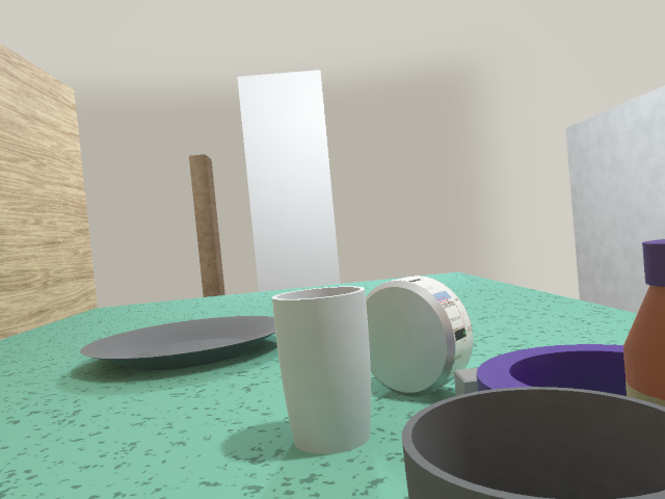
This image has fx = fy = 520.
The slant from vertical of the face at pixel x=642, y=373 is 0°.
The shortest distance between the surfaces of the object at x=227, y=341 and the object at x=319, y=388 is 19.3cm.
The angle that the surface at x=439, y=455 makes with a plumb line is 2°.
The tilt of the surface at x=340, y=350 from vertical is 2°.
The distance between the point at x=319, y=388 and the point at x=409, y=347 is 10.4cm.
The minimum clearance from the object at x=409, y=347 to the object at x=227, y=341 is 15.8cm.
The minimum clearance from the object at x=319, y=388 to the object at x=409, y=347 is 5.3cm.
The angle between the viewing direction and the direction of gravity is 88°.
